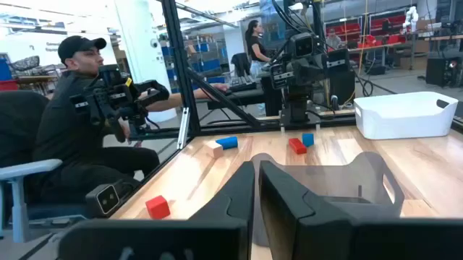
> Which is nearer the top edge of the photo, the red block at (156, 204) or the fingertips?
the fingertips
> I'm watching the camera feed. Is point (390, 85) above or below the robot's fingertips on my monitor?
above
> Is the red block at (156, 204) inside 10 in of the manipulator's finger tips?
no
